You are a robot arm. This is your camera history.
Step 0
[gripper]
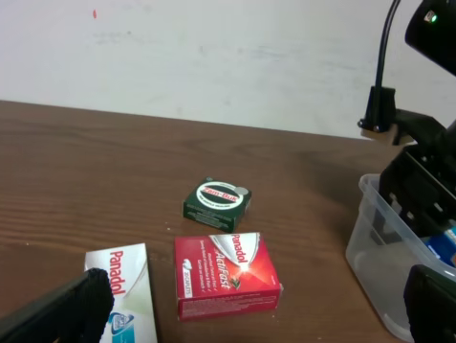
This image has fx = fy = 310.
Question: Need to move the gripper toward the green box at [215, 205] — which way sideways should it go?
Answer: Left.

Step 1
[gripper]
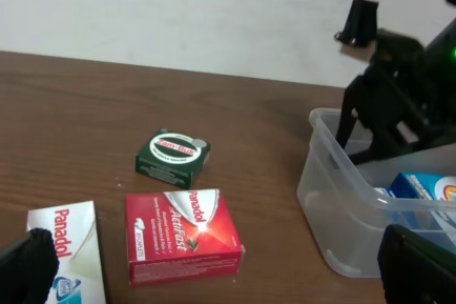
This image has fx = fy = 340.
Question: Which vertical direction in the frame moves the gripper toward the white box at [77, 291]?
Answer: Down.

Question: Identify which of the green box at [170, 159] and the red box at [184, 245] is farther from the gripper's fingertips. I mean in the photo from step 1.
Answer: The green box.

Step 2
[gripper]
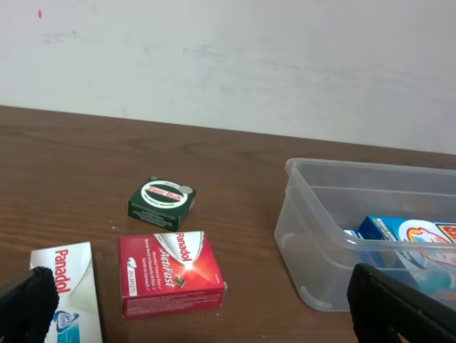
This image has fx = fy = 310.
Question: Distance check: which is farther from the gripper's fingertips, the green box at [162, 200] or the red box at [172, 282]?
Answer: The green box.

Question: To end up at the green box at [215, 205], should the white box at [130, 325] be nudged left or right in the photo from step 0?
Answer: Right.

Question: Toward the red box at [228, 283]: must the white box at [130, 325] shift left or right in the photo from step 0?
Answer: Right.

